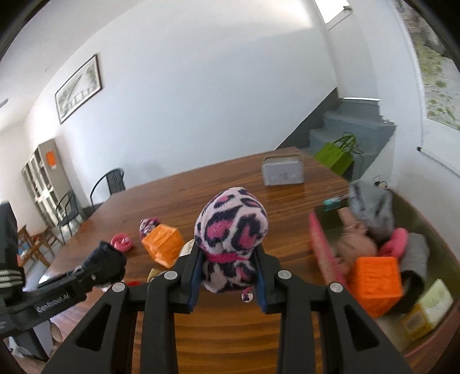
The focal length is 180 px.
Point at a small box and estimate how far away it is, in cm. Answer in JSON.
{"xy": [281, 169], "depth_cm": 43.2}
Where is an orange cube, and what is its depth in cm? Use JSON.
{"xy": [163, 243], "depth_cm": 27.4}
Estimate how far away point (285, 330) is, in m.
0.05
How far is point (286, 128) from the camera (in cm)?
172.3
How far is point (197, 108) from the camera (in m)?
1.70
